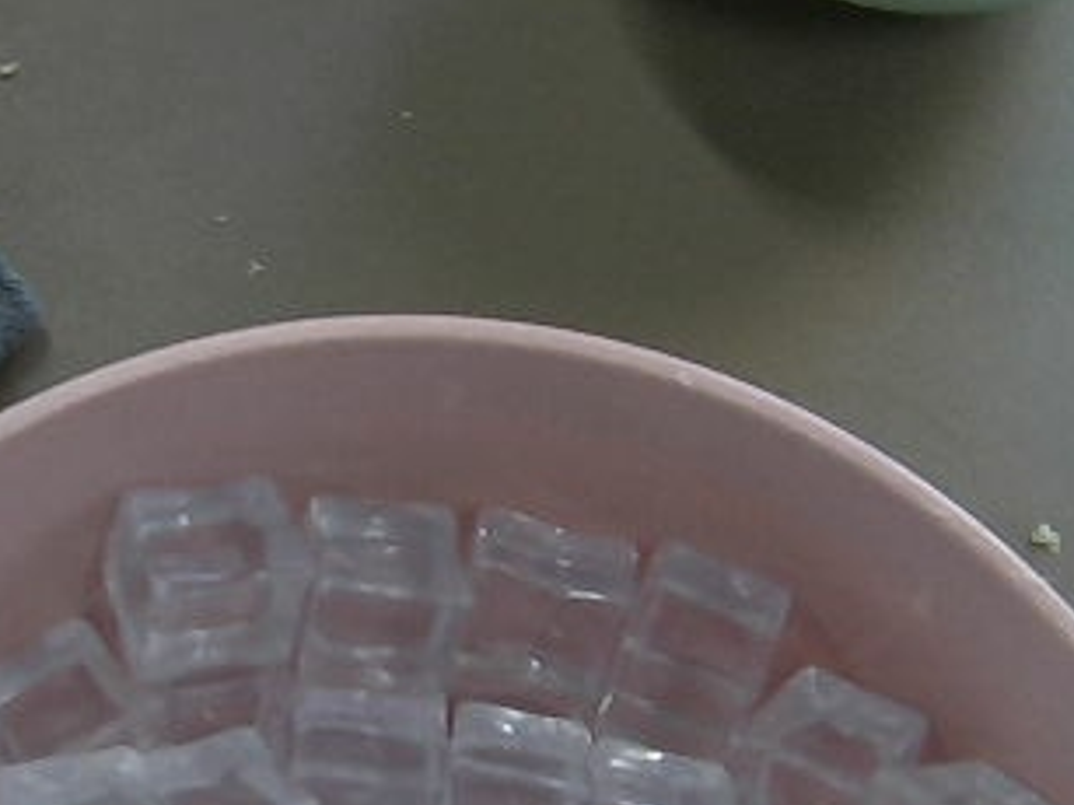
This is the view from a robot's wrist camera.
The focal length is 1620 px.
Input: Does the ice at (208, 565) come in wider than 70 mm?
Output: Nope.
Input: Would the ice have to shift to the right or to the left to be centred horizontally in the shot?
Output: Right.
